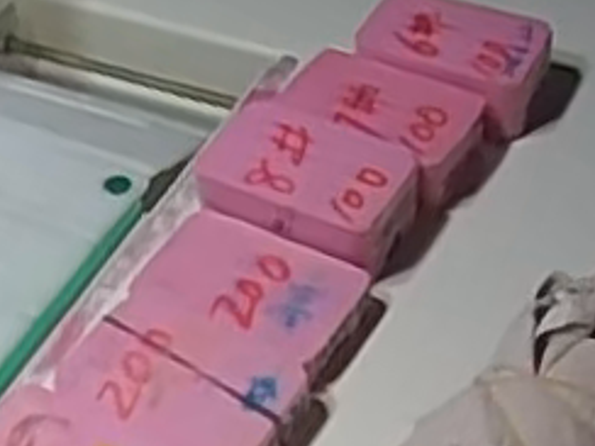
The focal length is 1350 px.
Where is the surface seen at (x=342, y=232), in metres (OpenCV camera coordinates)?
(0.015, 0.003, 0.448)

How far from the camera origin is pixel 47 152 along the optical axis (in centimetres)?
50.8

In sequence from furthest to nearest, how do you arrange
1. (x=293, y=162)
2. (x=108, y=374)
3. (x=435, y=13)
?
(x=435, y=13), (x=293, y=162), (x=108, y=374)

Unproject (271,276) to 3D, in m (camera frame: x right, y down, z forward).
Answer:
(-0.008, 0.018, 0.448)

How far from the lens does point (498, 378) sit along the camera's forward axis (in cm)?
36.4

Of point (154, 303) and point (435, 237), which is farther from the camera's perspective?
point (435, 237)

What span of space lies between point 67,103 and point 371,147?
0.134 m

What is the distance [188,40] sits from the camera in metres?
0.575

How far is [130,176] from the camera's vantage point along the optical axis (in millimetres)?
496

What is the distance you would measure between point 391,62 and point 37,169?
0.137 metres

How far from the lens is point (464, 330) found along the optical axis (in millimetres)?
463

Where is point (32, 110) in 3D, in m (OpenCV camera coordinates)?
(-0.102, -0.044, 0.532)

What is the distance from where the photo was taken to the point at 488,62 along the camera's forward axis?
1.659 feet

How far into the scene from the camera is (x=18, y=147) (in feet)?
1.664

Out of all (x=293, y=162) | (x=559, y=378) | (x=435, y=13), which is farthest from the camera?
(x=435, y=13)

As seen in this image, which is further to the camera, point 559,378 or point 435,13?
point 435,13

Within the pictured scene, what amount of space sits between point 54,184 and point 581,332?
8.22 inches

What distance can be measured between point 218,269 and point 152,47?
160 millimetres

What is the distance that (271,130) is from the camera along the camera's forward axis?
1.566 feet

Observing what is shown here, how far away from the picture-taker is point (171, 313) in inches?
16.95

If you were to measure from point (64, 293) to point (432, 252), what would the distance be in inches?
4.99

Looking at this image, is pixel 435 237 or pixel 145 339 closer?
pixel 145 339

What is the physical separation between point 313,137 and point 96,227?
0.082 meters
